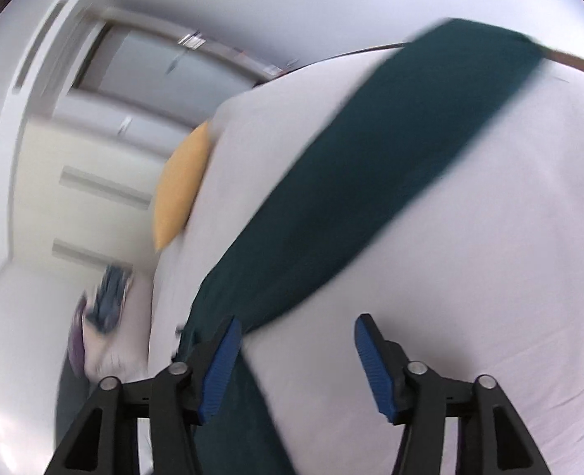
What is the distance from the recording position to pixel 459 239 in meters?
0.10

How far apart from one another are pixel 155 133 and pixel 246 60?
1179 mm

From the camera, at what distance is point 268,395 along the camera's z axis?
190mm

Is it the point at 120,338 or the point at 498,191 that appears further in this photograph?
the point at 120,338

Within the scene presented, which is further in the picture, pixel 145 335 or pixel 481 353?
pixel 145 335

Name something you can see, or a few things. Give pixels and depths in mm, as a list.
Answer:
- bed [502,255]: 85 mm

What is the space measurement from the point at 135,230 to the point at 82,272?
2.528 ft

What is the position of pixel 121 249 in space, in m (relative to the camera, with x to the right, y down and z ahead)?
(-1.563, 0.084, 1.958)

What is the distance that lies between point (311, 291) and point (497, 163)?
150 mm

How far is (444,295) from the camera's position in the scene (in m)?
0.10

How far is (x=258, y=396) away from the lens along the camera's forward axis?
19.5 cm

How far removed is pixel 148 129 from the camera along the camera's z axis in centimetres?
216.5

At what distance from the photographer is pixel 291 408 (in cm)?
16.3

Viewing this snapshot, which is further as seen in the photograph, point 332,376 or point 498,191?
point 332,376

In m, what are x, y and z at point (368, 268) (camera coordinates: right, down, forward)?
(0.046, 0.019, 0.148)

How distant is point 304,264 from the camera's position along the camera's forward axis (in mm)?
196

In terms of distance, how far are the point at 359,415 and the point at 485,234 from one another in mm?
119

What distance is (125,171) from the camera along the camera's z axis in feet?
5.72
